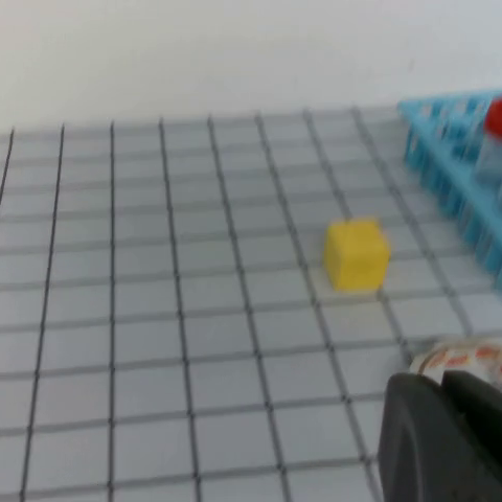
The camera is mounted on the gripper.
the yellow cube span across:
5 cm
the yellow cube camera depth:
48 cm
